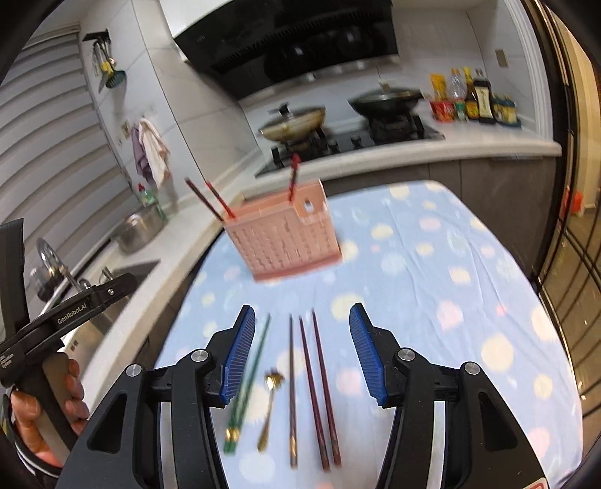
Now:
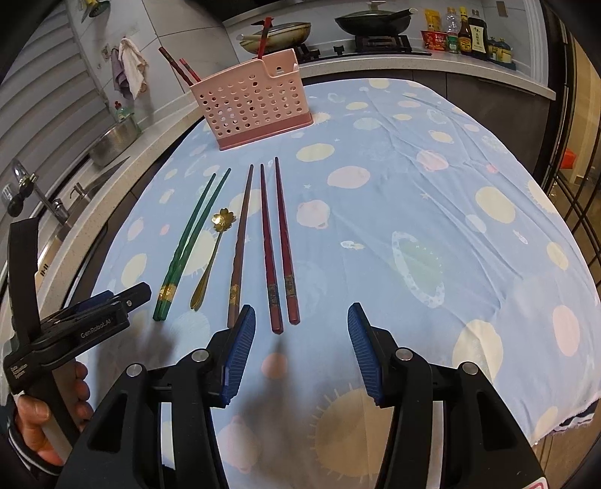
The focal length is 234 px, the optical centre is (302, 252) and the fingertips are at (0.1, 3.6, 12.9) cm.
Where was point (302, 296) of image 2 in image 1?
[343, 452]
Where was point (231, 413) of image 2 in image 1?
out of view
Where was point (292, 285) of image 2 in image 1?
[336, 443]
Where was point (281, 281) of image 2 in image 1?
[328, 440]
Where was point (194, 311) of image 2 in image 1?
[260, 453]
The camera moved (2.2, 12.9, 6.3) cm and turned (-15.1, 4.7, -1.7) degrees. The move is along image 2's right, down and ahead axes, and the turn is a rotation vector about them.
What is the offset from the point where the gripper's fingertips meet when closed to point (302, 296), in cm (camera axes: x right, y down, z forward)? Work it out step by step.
Match in image 1: (343, 452)
Lens distortion: too large to triangulate
Estimated depth ≈ 17.7 cm
Right of the camera = (x - centre x) * depth / focal length = (302 - 302) * 17.7 / 234 = 0.0 cm
Down from the camera = (y - centre y) * depth / focal length = (296 - 252) * 17.7 / 234 = 3.3 cm
Offset = (right, down, depth) - fingertips = (0.0, 3.3, 17.7) - (0.1, 3.6, 12.9) = (-0.1, -0.3, 4.8) cm
Would closing now pinch that exact spot? no
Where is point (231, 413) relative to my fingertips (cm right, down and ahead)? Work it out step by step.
Match in image 1: out of view, so can't triangulate
Estimated depth ≈ 13.1 cm
Right of the camera ≈ -5.0 cm
Down from the camera ≈ 11.3 cm
Offset = (right, down, depth) - fingertips = (-5.0, 11.3, 13.1) - (0.1, 3.6, 12.9) = (-5.1, 7.7, 0.2) cm
Would closing now pinch that exact spot? no
